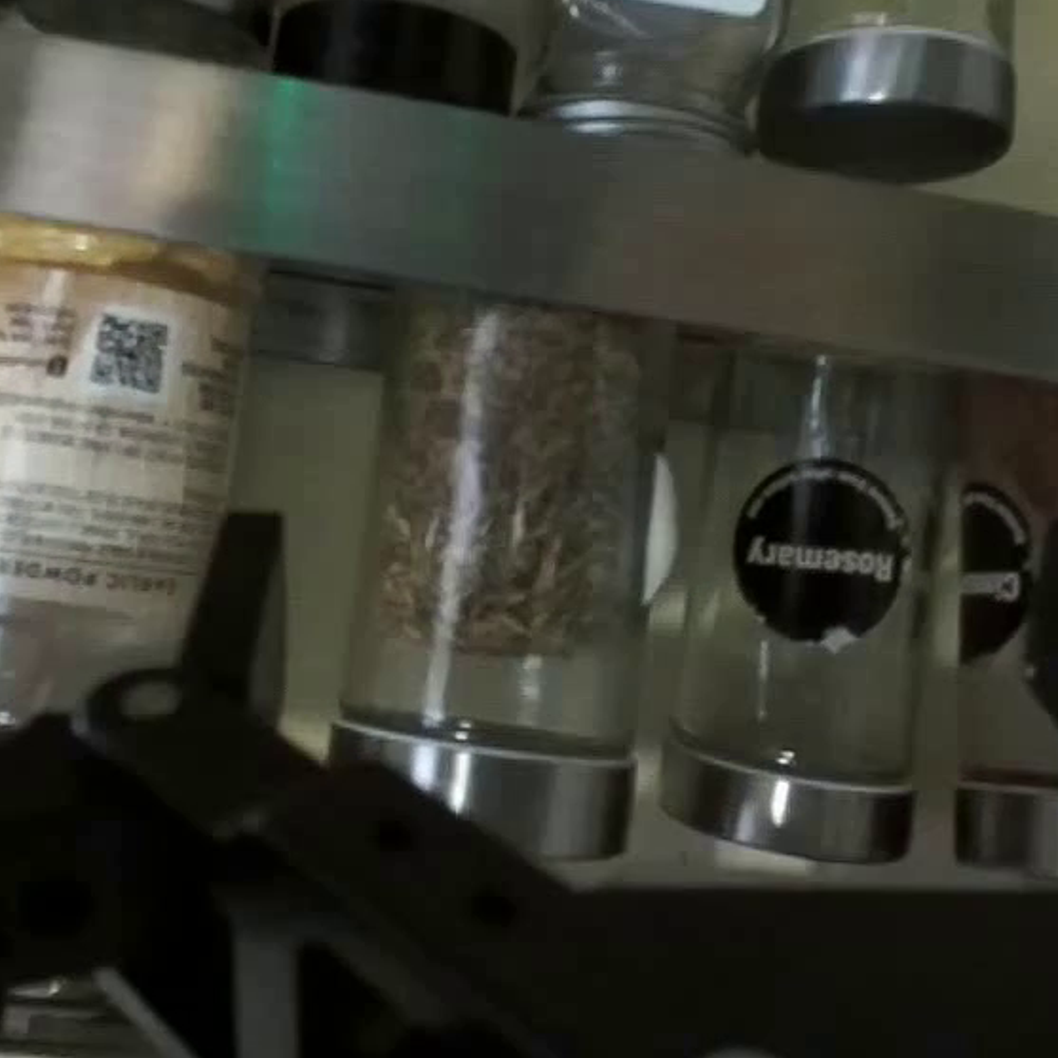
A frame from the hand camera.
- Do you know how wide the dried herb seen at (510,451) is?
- 3.8 cm
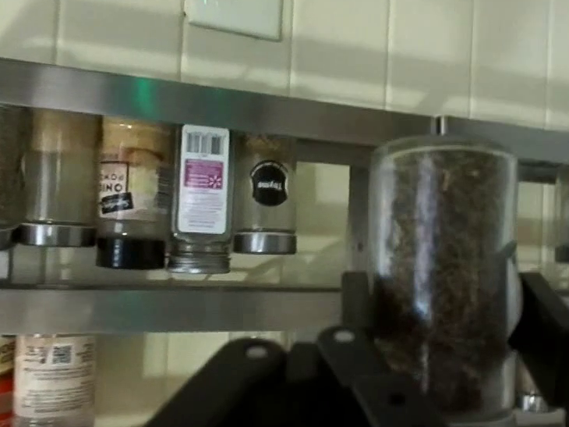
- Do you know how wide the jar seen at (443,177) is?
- 3.9 cm
